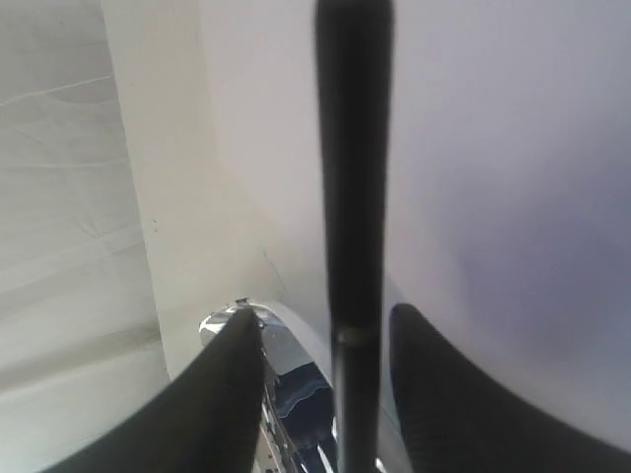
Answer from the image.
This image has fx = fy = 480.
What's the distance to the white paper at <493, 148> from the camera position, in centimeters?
approximately 10.5 cm
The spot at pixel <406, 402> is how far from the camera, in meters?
approximately 0.101 m
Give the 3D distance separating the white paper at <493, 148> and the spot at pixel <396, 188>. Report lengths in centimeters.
approximately 3.8 cm
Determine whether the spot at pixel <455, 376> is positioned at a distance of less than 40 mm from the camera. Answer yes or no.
no
